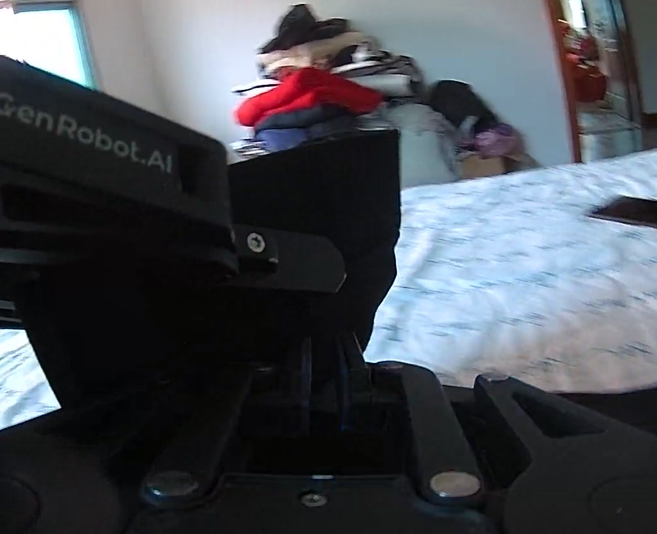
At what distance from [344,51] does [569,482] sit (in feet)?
7.812

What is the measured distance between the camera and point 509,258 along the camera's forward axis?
465 millimetres

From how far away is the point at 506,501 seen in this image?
5.4 cm

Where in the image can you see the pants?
(650, 410)

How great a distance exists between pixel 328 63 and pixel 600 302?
81.85 inches

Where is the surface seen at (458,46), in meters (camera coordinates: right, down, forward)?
(0.706, -1.167, 2.275)

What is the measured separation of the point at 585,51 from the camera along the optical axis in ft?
12.249

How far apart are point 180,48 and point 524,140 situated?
7.402 feet

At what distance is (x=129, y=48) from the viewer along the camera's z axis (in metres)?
2.793

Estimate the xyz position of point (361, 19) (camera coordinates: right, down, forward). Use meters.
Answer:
(0.193, -1.375, 2.383)

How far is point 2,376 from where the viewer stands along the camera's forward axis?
48.1 cm

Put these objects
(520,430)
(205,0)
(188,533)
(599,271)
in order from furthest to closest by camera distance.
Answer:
1. (205,0)
2. (599,271)
3. (520,430)
4. (188,533)

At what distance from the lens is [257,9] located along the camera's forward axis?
2.552 m

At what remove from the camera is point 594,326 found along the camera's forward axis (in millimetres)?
314

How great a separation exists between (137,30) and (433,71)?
6.779 feet

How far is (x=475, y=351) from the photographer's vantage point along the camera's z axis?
1.104 ft

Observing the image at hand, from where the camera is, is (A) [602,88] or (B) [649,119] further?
(A) [602,88]

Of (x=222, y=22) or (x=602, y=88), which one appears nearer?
(x=222, y=22)
